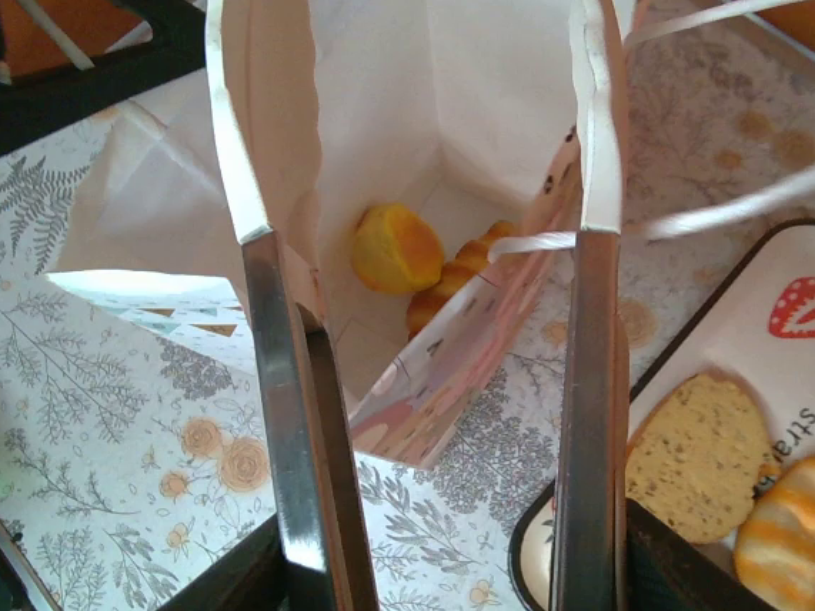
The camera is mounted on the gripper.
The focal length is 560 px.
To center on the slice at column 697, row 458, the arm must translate right.
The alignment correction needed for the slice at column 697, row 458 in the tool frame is 6.4 in to the right and 6.3 in down.
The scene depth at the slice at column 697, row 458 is 14.3 in.
